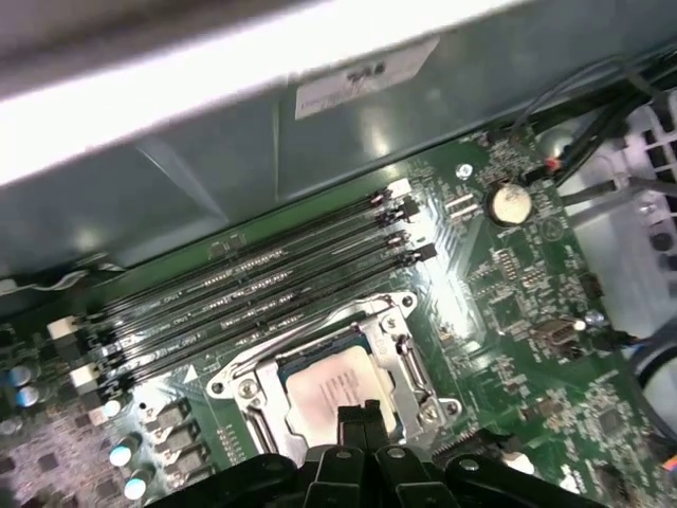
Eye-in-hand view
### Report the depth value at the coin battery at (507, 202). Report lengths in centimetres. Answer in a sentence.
The estimated depth of the coin battery at (507, 202) from the camera is 20.2 centimeters.

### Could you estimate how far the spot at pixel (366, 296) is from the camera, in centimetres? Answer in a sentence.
Relative to the camera, the spot at pixel (366, 296) sits at a depth of 19.3 centimeters.

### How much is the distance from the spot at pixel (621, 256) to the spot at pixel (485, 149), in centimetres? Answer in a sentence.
A string stretched from the spot at pixel (621, 256) to the spot at pixel (485, 149) would measure 10.4 centimeters.

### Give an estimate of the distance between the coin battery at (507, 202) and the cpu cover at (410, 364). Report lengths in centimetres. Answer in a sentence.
The distance separating the coin battery at (507, 202) and the cpu cover at (410, 364) is roughly 9.0 centimeters.

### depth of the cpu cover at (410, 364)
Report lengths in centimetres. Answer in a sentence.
Looking through the camera, the cpu cover at (410, 364) is about 19.2 centimeters away.

